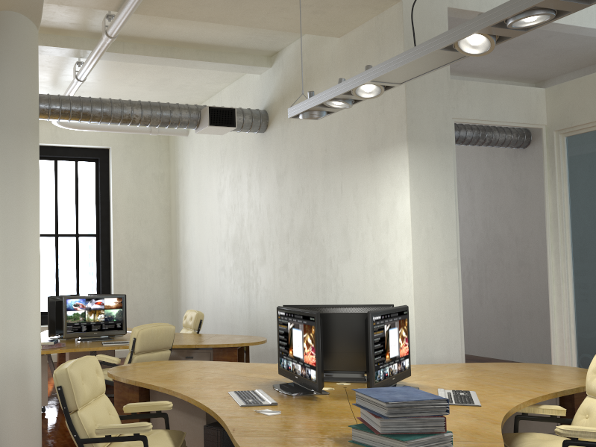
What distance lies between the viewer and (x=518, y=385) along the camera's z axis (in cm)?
485

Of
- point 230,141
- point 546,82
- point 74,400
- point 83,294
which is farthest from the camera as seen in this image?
point 83,294

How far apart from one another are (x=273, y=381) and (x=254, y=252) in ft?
15.1

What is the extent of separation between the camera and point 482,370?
5536mm

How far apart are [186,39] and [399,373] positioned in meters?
5.22

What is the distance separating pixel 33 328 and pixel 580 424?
12.7 feet

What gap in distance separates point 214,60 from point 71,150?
4.57m

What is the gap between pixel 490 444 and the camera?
3219mm

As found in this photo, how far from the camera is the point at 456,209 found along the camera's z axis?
6881mm

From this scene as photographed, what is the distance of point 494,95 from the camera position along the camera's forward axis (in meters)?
7.21

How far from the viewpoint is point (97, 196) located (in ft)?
40.0

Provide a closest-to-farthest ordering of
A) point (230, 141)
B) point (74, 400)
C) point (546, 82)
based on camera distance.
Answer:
1. point (74, 400)
2. point (230, 141)
3. point (546, 82)

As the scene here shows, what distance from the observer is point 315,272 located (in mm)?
8032

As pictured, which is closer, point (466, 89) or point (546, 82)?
point (466, 89)

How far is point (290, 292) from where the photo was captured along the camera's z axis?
28.0 ft

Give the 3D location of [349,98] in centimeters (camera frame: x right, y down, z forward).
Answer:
(39, -97, 535)

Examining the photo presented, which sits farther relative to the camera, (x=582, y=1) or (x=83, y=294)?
(x=83, y=294)

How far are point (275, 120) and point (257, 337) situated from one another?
114 inches

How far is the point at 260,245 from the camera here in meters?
9.27

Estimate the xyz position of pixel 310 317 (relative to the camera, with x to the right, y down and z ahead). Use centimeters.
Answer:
(8, 60, 431)

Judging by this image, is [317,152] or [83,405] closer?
[83,405]

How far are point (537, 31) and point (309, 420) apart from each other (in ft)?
22.6

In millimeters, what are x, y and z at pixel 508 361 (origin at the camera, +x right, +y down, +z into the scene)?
(3386, 2275, 11625)
